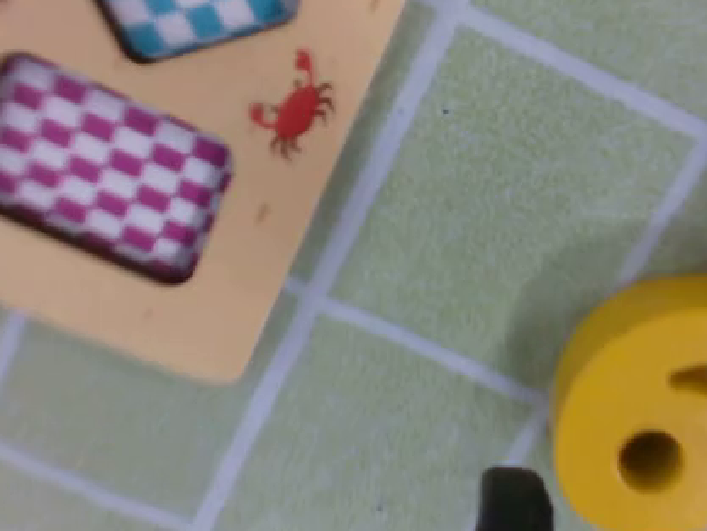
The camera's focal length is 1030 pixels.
Q1. what depth is the spot at pixel (31, 331) at
Report lengths in cm. Round it.
A1. Roughly 16 cm.

Q2. what depth is the spot at pixel (205, 192) at
Report lengths in cm. Round it.
A2. Roughly 15 cm.

Q3. what depth is the spot at pixel (170, 406) at
Report lengths in cm. Round it.
A3. Roughly 17 cm.

Q4. what depth is the spot at pixel (319, 346) at
Report lengths in cm. Round it.
A4. Roughly 16 cm.

Q5. what depth is the spot at pixel (548, 201) at
Report lengths in cm. Round it.
A5. Roughly 15 cm.

Q6. what depth is the spot at pixel (261, 455) at
Report lengths in cm. Round it.
A6. Roughly 17 cm.

Q7. What distance is the spot at pixel (168, 226) from the camera at? Report lengths in cm. Round it.
A7. It's about 15 cm away.

